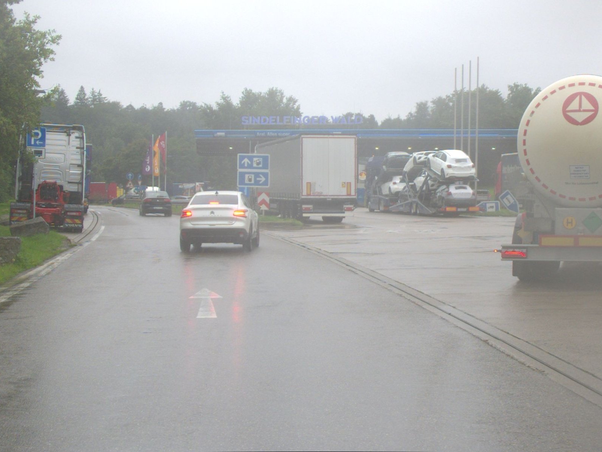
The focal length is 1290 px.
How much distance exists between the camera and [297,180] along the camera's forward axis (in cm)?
5726

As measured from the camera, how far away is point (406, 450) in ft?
24.9

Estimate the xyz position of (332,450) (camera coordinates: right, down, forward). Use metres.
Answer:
(0.18, 1.30, 7.55)

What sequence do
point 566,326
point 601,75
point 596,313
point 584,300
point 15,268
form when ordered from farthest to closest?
point 15,268, point 601,75, point 584,300, point 596,313, point 566,326

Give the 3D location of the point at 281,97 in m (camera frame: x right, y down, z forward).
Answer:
(-0.92, -5.91, 59.75)

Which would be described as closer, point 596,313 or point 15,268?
point 596,313

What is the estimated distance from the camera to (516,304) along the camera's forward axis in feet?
56.5

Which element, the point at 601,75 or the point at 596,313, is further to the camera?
the point at 601,75

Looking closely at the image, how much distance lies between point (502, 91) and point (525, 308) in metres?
4.54

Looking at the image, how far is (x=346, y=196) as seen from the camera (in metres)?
57.4

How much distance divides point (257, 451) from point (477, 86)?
43.9 ft

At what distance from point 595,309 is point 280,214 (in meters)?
40.3

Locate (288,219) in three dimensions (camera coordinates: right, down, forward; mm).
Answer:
(-525, -293, 53968)

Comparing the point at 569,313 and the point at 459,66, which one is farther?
the point at 459,66

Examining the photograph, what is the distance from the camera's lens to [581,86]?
65.0 feet

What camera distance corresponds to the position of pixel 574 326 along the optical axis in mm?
14497

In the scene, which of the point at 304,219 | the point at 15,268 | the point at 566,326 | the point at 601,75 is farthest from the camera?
the point at 304,219

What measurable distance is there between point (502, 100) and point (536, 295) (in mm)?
3048

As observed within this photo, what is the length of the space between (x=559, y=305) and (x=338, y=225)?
40.3 metres

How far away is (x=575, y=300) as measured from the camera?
17.8m

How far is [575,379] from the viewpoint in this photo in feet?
34.4

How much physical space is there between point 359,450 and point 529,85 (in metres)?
13.1

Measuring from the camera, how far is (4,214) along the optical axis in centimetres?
1801
